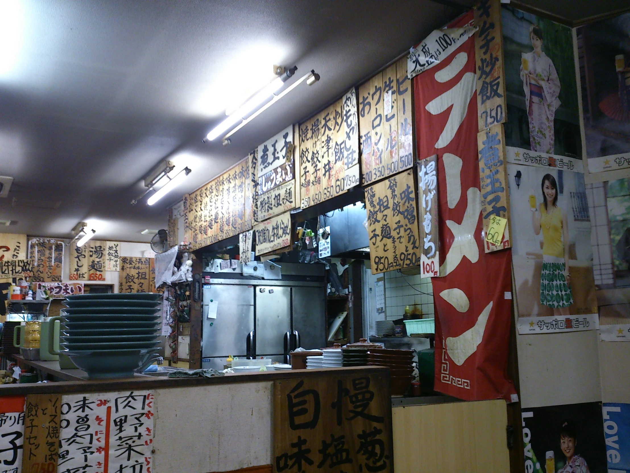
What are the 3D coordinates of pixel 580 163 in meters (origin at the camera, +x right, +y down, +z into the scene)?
(1.69, -0.47, 3.24)

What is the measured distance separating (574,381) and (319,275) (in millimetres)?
5481

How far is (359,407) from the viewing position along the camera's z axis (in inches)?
81.8

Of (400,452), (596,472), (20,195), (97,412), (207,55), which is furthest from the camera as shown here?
(20,195)

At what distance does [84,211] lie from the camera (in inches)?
332

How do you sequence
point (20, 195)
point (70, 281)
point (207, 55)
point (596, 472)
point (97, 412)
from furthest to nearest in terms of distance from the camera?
point (70, 281) > point (20, 195) > point (207, 55) > point (596, 472) > point (97, 412)

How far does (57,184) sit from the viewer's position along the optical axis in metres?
6.94

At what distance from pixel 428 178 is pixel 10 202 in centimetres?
691

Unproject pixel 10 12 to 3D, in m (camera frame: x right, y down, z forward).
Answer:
(-1.98, -1.45, 3.30)

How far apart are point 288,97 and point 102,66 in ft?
5.06

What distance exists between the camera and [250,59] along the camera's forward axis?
12.9 feet

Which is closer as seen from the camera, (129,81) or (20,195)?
(129,81)

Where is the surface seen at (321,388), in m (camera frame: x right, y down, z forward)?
(0.02, 0.60, 2.01)

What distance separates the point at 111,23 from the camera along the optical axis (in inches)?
136

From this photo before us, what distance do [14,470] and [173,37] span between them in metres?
3.01

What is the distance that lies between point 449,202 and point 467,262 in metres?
0.41

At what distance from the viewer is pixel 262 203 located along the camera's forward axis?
5.52 m

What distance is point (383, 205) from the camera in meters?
3.84

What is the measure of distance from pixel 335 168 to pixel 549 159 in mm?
1813

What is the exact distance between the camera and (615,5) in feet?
10.6

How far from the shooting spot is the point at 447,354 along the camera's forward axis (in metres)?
3.15

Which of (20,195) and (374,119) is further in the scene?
(20,195)

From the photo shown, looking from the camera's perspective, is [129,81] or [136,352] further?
[129,81]
